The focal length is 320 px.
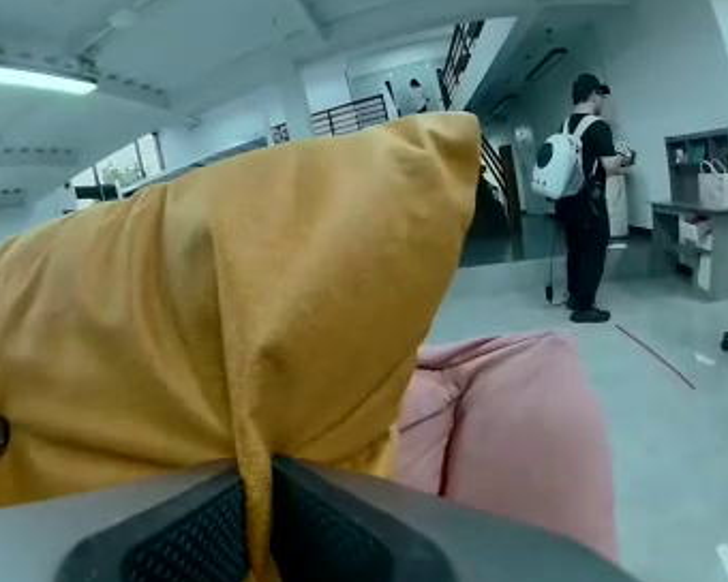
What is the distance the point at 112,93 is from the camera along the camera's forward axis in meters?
2.065

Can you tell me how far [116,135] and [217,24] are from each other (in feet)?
6.799

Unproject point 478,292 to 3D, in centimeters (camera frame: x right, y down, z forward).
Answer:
(111.8, 0.9, 321.5)

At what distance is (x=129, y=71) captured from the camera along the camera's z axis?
2117mm

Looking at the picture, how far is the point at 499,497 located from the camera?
24.2cm

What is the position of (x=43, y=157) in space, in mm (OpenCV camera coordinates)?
(-3918, -1795, 2613)

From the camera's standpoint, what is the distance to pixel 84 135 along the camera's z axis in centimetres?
275.9

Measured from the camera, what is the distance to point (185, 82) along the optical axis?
2.745m

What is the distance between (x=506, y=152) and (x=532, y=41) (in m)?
1.474

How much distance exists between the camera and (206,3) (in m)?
1.726

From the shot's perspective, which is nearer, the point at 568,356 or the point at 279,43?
the point at 568,356

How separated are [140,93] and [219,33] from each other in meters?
1.069

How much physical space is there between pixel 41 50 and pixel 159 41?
0.965 m

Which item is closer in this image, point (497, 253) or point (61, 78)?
point (61, 78)

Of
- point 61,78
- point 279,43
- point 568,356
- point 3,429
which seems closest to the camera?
point 3,429

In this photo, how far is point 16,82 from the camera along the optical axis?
1089 millimetres

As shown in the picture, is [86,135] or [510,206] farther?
[510,206]

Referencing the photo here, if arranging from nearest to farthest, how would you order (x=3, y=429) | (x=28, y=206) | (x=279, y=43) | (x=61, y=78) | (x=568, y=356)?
(x=3, y=429) → (x=568, y=356) → (x=61, y=78) → (x=279, y=43) → (x=28, y=206)

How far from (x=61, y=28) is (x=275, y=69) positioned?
6.383ft

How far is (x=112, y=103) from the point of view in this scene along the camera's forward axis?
2413 mm

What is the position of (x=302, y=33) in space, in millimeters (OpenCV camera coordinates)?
(-443, -2491, 2605)

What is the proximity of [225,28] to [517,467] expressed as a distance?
328.7cm

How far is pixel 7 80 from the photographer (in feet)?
3.354
